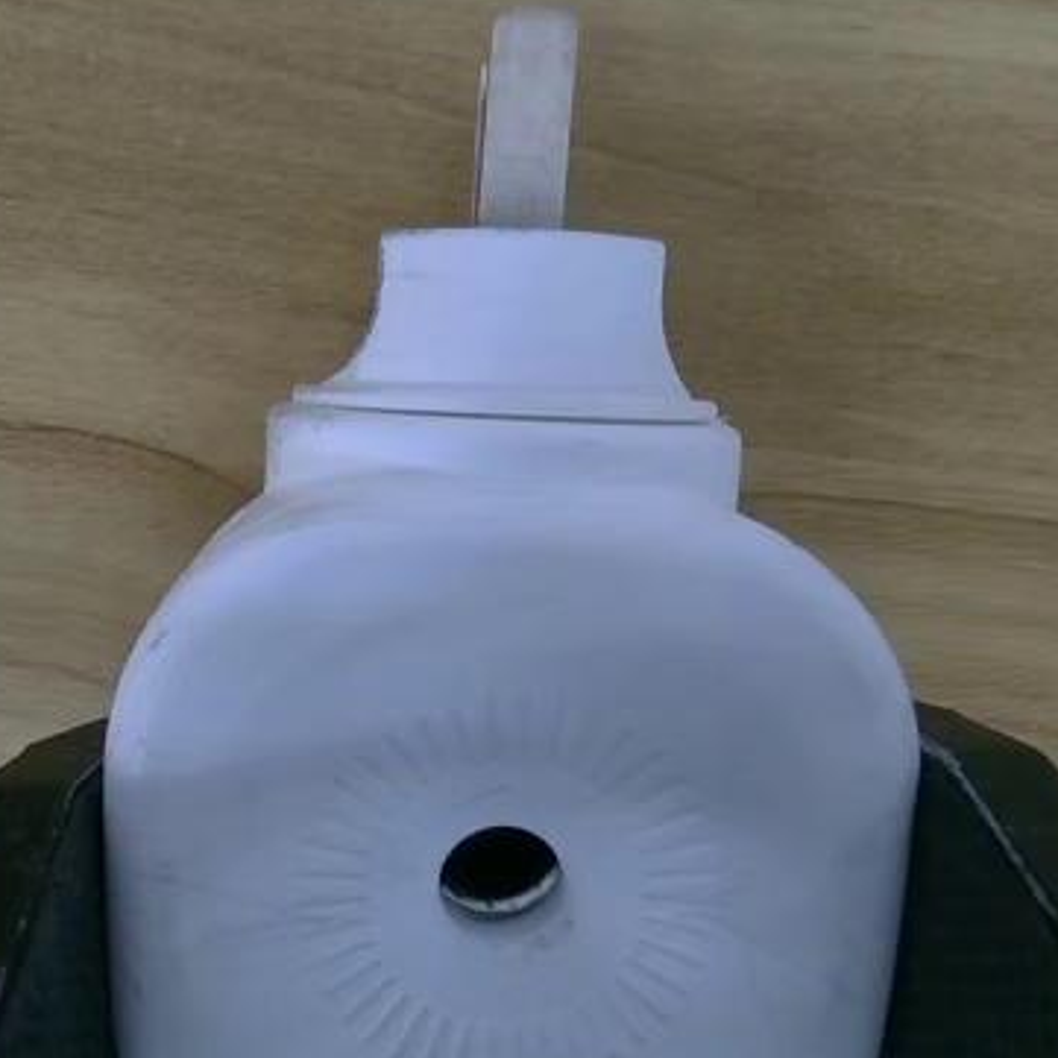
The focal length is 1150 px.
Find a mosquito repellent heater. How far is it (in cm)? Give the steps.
Position in the image: (505, 863)
Edge pixels: (145, 631), (880, 631)
Apparent size = 880 - 145 = 735 px
True size ≈ 4.9 cm
Depth = focal length × true size / apparent size = 1150 × 4.9 / 735 = 7.7 cm
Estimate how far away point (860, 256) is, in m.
0.110
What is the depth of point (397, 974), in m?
0.079
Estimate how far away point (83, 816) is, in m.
0.079
